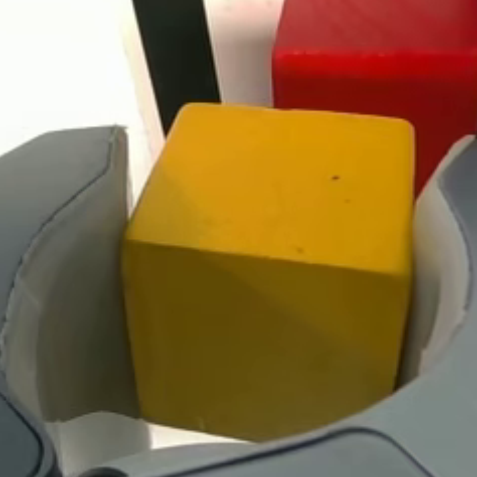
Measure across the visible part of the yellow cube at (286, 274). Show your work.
Physical size ≈ 3.8 cm
Edge pixels: (123, 263), (412, 284)
Size in pixels = √((412 − 123)² + (284 − 263)²) = 290 px
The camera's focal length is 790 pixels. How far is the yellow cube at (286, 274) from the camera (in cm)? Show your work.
Depth = focal length × physical size / size in pixels = 790 × 3.8 / 290 = 10.4 cm
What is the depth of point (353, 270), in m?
0.098
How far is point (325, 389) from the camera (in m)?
0.109
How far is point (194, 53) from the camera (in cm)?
20.4
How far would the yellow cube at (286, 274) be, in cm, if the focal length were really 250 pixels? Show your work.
Depth = focal length × physical size / size in pixels = 250 × 3.8 / 290 = 3.3 cm
